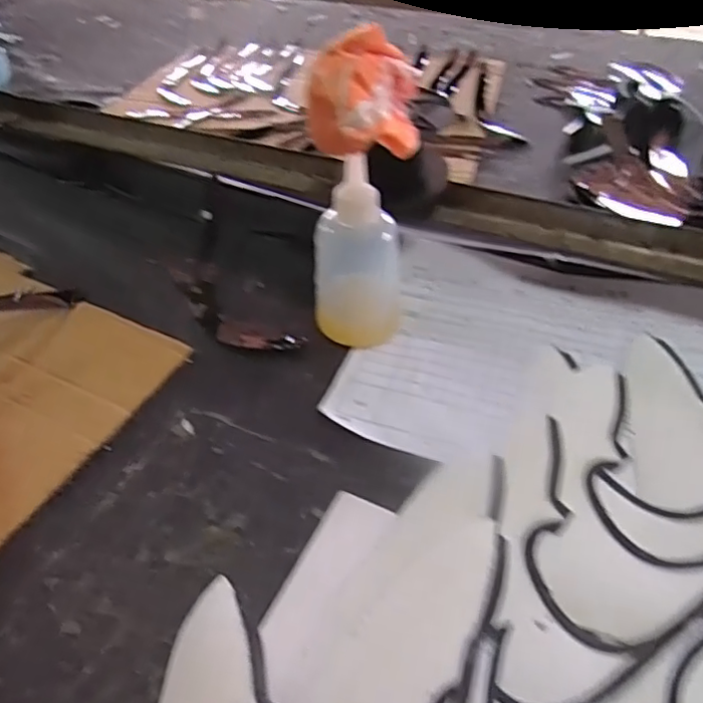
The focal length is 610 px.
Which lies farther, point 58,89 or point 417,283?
point 58,89

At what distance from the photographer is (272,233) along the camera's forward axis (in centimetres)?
56.6

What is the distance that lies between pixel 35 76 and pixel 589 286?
0.876 meters

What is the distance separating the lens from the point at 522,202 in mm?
499

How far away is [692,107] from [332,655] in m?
0.739

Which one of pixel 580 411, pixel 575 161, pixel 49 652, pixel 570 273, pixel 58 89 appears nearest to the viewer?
pixel 49 652

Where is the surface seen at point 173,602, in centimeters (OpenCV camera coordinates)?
(-9.7, 13.7, 33.3)

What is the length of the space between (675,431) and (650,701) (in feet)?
0.584

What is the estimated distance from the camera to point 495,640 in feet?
0.993

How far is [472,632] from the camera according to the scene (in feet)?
0.994

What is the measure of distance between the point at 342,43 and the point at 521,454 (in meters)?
0.267

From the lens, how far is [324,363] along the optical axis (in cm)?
45.8

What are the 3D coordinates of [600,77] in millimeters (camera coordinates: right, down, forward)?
(339, -373, 830)

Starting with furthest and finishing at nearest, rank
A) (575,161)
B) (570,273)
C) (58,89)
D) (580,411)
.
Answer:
(58,89) > (575,161) > (570,273) > (580,411)

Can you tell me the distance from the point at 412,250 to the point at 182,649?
352 millimetres

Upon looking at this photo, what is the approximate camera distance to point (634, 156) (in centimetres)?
62.2

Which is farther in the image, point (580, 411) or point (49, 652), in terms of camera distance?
point (580, 411)

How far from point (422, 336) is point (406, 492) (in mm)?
143

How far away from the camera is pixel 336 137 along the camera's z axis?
0.346 m

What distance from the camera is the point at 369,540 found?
1.146 ft

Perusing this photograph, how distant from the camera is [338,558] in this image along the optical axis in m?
0.344

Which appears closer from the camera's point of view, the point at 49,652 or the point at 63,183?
the point at 49,652

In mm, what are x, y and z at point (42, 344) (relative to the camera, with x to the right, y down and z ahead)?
(-246, -5, 485)
